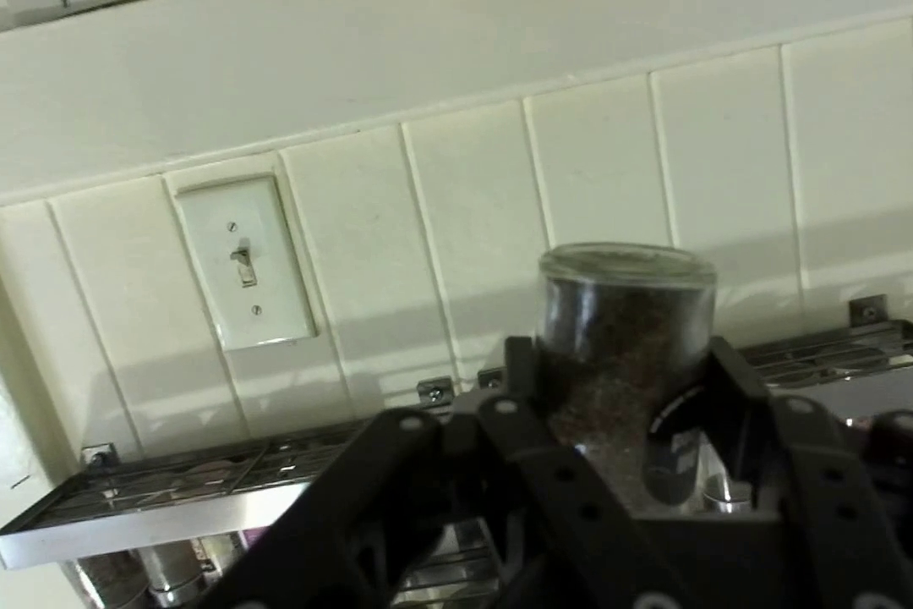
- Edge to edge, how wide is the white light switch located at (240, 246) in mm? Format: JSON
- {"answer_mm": 71}
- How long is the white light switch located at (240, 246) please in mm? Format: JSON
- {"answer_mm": 113}
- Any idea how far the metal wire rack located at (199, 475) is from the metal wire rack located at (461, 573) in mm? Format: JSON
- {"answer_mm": 202}
